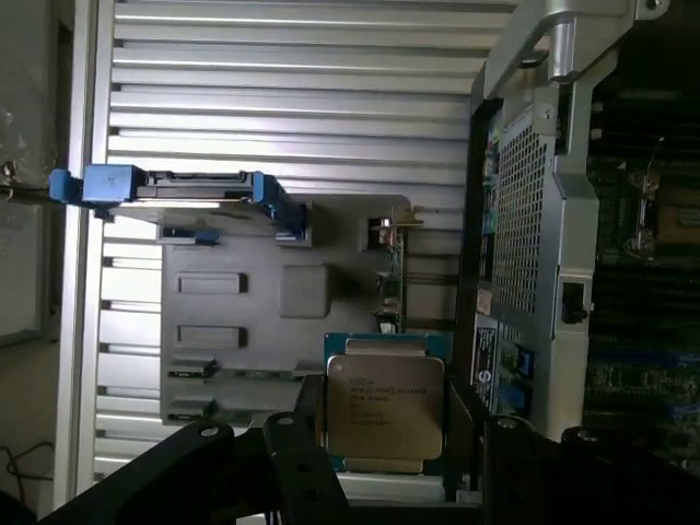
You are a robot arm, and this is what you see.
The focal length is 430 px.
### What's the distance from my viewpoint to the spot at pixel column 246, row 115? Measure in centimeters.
roughly 38.6 centimeters

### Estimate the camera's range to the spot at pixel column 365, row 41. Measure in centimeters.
roughly 37.9 centimeters

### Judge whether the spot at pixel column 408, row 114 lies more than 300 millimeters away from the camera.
yes

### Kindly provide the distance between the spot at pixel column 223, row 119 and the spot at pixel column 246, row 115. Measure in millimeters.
roughly 21 millimeters

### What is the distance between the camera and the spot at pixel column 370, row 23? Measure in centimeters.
roughly 37.9 centimeters

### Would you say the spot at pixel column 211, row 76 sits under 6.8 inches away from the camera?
no

